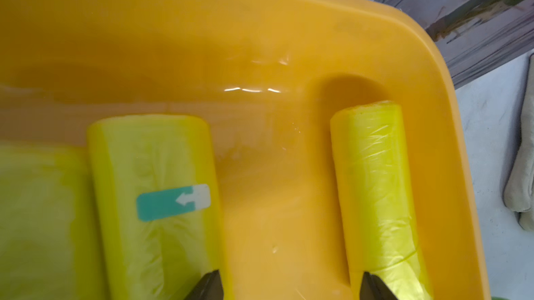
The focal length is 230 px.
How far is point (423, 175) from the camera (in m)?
0.156
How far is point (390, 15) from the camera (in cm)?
12.4
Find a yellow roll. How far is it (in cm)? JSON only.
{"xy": [369, 144], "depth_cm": 14.4}
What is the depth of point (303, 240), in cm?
16.4
